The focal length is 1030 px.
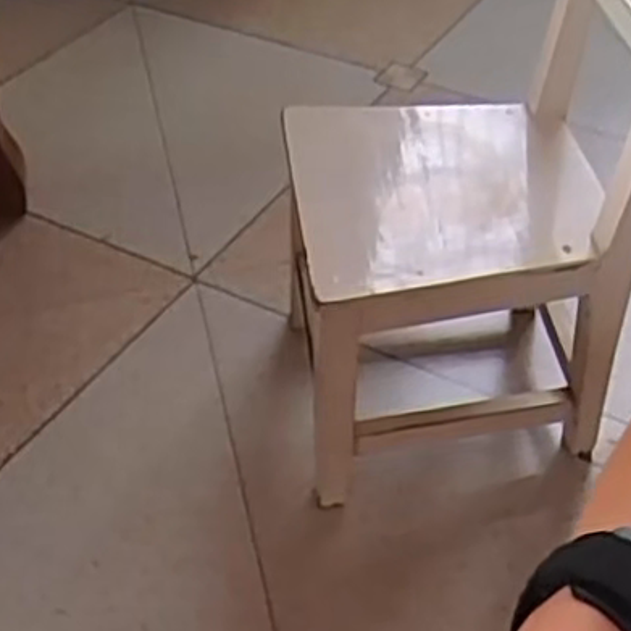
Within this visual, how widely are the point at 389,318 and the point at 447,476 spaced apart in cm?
25.6

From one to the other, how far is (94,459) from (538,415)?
0.475 meters

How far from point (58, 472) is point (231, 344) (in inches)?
10.03

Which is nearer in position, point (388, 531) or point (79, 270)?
point (388, 531)

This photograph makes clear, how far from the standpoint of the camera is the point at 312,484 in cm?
110.8

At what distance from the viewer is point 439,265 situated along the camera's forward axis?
0.970 metres

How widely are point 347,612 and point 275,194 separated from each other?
0.683 m

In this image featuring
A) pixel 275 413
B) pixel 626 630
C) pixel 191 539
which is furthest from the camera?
pixel 275 413

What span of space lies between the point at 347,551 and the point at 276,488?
107mm

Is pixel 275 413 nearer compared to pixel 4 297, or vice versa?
pixel 275 413

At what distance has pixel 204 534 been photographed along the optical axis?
1059 millimetres

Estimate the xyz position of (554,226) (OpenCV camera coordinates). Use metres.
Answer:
(0.230, -0.085, 0.972)

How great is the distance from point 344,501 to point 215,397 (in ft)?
0.686

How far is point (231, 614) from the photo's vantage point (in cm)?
98.7

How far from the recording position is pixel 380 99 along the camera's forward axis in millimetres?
1723

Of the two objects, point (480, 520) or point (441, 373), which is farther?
point (441, 373)

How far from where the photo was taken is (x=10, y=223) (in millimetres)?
1421

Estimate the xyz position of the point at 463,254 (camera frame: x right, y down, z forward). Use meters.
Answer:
(0.141, -0.058, 0.970)

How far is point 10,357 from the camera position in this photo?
4.083 ft

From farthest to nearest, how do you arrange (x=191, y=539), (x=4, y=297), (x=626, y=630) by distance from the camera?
1. (x=4, y=297)
2. (x=191, y=539)
3. (x=626, y=630)

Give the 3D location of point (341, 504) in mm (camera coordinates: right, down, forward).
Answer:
(28, 195, 1081)

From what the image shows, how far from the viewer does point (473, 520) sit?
1068 millimetres

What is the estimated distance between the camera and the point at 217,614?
3.241 feet
